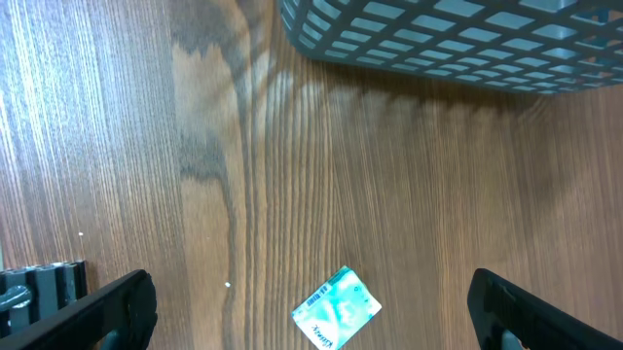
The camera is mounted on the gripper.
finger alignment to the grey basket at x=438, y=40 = 3.6 in to the right and 2.4 in up
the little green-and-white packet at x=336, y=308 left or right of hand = Right
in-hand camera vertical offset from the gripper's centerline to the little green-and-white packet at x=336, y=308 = 7.1 in down
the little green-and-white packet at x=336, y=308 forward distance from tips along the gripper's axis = 5.8 in
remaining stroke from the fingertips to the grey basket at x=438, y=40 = 6.8 in
